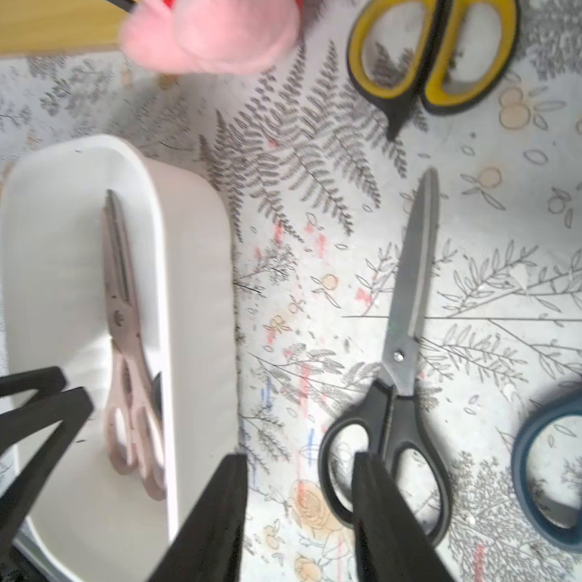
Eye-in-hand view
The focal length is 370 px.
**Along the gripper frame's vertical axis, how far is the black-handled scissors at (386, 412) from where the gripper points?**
5.4 centimeters down

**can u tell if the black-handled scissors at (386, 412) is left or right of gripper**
Right

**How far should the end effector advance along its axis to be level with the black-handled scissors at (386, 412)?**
Approximately 6.9 centimeters

